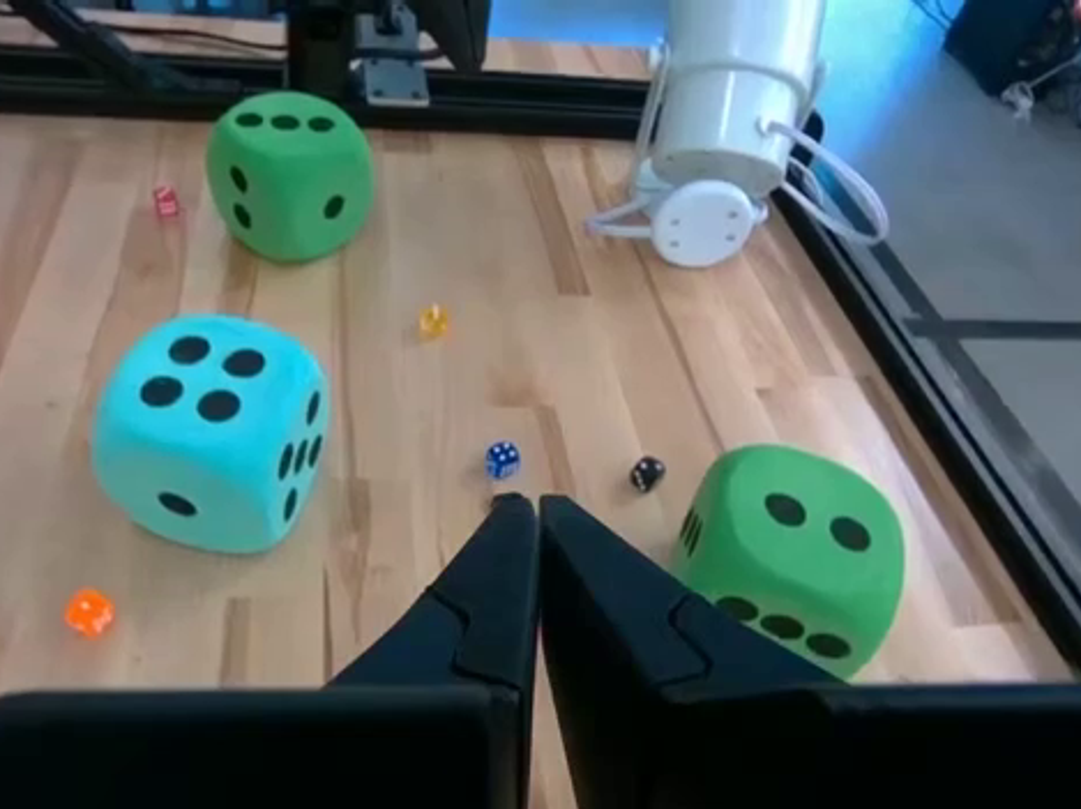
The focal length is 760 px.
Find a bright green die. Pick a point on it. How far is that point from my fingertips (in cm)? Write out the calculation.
Where the fingertips would meet: at (554, 541), depth: about 10.9 cm
Bright green die: at (291, 185), depth: about 44.6 cm
Ahead = object depth - fingertip depth = 44.6 - 10.9 = 33.7 cm
Right of the fingertips: about -12.3 cm
Down from the fingertips: about -15.4 cm
Total distance = sqrt(ahead^2 + right^2 + down^2) = sqrt(33.7^2 + (-12.3)^2 + (-15.4)^2) = 39.0 cm
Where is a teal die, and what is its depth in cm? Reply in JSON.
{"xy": [215, 402], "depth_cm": 30.9}
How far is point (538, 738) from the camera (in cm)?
31.5
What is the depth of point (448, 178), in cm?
57.7
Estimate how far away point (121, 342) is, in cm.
42.8
